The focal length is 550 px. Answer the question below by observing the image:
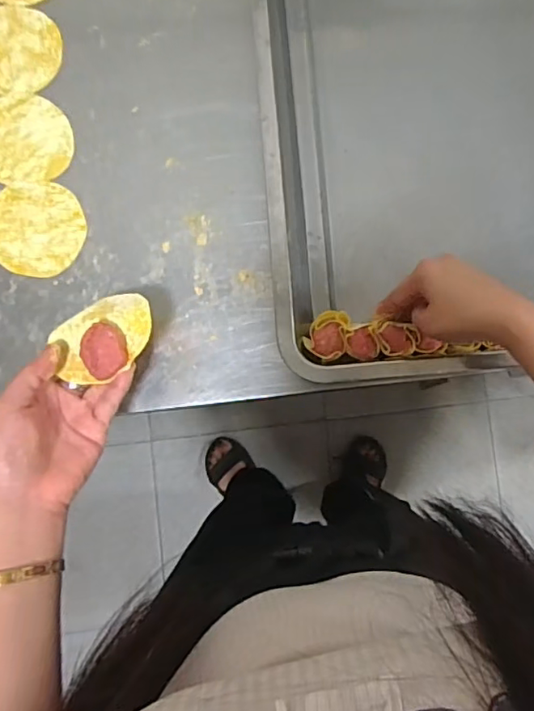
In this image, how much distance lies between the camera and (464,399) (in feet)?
3.976

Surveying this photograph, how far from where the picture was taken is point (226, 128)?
51.6cm

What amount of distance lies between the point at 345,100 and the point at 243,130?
0.101 metres

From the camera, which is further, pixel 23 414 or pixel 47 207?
pixel 47 207

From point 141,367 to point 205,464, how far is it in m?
0.799

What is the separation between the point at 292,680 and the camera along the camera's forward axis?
19.7cm

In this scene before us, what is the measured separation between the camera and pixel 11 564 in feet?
1.258

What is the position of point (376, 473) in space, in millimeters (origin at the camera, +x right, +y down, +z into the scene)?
(261, 266, 1213)

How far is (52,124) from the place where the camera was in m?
0.534

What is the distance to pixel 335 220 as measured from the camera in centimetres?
50.5

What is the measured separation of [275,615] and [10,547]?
183 millimetres

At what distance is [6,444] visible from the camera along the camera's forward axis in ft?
1.288

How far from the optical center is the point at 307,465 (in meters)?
1.293

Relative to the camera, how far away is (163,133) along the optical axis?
1.721 ft

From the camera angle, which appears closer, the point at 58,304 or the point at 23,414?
the point at 23,414

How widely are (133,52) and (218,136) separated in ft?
0.348

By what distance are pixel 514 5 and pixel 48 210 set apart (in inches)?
18.99

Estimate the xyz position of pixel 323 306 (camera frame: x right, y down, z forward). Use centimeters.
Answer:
(5.7, -4.5, 49.7)

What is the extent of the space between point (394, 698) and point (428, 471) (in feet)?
3.667

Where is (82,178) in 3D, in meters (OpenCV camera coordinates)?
(-0.154, -0.158, 0.529)
